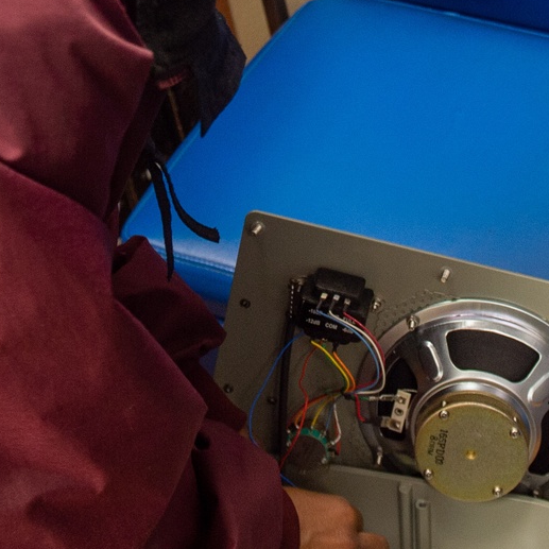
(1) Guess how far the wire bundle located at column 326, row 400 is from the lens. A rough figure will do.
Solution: I'd estimate 120cm.
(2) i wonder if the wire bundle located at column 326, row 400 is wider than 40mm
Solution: yep
